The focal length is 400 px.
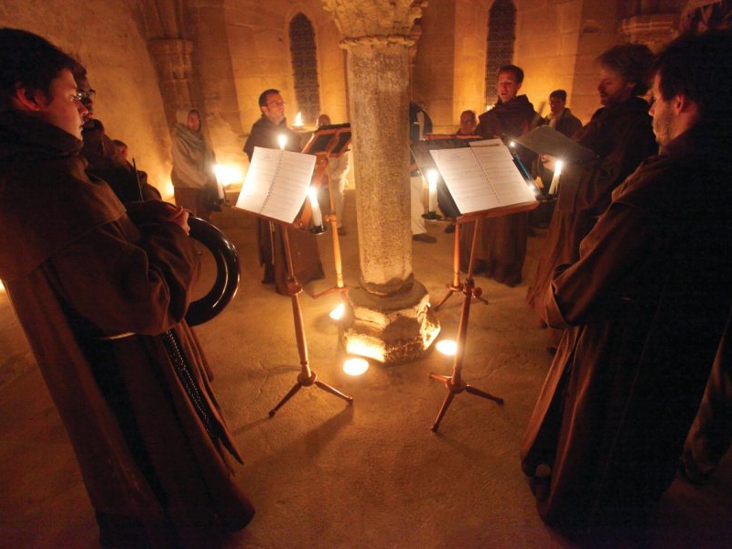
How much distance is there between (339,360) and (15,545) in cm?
212

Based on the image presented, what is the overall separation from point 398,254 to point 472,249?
896 millimetres

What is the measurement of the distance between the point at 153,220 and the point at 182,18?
21.8 feet

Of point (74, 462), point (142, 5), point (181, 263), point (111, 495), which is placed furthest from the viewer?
point (142, 5)

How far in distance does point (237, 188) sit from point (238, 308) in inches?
141

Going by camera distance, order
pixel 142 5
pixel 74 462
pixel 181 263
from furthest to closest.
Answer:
1. pixel 142 5
2. pixel 74 462
3. pixel 181 263

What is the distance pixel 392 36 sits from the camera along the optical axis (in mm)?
2472

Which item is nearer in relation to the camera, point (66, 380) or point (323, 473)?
point (66, 380)

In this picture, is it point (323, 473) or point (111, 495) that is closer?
point (111, 495)

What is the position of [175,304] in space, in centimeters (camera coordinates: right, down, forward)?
(-65, 10, 139)

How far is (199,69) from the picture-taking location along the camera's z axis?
7002mm

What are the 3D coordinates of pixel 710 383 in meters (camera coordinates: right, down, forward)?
(1.88, 0.60, 2.09)

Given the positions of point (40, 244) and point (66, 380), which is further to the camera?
point (66, 380)

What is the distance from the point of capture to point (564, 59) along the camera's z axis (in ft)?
23.3

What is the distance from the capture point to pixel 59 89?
1.24 m

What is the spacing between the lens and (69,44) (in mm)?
4950

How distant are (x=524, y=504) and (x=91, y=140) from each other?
3.87m

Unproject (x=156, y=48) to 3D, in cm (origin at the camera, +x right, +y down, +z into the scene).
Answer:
(-327, -356, 638)

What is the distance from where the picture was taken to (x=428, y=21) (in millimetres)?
7219

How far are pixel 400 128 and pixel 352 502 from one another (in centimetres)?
233

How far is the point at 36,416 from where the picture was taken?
2926 mm

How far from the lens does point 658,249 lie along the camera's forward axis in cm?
126

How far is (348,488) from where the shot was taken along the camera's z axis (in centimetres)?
224
